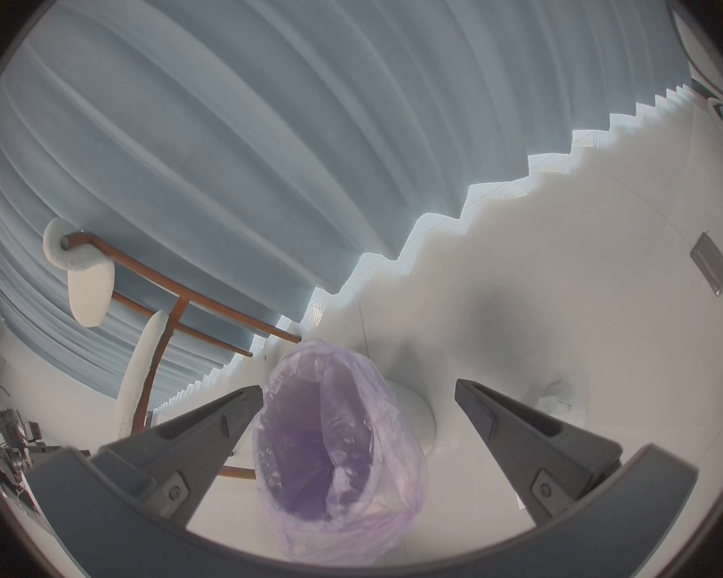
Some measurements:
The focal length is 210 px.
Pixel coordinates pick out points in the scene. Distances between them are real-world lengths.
**need distance point x=484, y=236 to point x=496, y=342**
25.3 cm

**camera to point x=421, y=240 distance pls**
56.9 cm

**Depth of point x=476, y=221 minus depth of point x=224, y=151?**
15.6 cm

**what depth is point x=484, y=236 at**
45.0 cm

**what is distance between point x=473, y=403 and point x=421, y=240**
54.0 cm

**What distance separates point x=376, y=225 from the camera?**
47.8 cm

**Say how far point x=224, y=151 is from point x=376, y=225.**
36.8 cm

